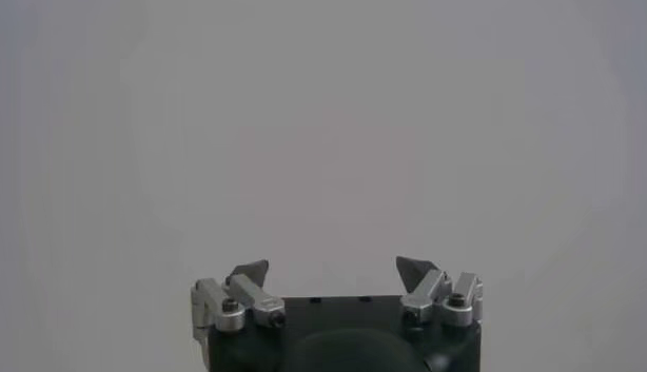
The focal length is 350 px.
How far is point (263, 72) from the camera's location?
44.4cm

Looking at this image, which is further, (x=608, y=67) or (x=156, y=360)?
(x=608, y=67)

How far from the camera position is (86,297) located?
16.48 inches

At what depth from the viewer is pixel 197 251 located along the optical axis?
429 millimetres

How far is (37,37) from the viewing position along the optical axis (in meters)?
0.440

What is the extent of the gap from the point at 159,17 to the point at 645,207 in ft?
2.222

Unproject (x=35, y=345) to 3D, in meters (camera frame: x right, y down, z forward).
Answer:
(-0.339, 0.187, 0.409)

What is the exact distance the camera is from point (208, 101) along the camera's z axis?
17.38 inches

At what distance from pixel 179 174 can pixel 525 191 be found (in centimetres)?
44.2

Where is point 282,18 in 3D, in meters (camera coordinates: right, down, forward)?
(-0.052, -0.215, 0.450)

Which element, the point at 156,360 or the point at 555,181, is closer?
the point at 156,360

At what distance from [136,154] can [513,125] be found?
48.2 centimetres

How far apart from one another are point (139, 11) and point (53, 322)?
0.398 m

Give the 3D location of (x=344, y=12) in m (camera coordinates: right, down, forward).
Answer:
(0.027, -0.224, 0.452)

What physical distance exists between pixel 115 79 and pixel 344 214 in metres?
0.336

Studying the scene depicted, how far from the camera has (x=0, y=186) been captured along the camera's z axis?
1.414 feet

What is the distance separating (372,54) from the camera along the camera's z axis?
44.9 cm

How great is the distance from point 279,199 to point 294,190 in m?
0.022

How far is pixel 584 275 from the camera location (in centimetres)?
43.2

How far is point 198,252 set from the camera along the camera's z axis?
42.9 cm

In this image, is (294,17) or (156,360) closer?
(156,360)
